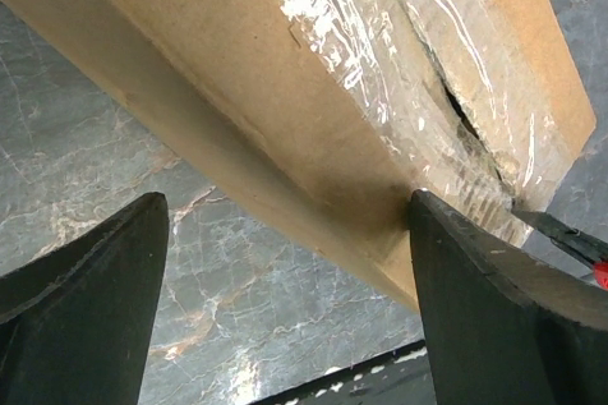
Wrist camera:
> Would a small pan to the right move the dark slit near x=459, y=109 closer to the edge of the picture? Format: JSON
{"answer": "no"}
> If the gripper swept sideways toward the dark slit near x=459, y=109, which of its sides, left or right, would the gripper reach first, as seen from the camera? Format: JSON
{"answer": "left"}
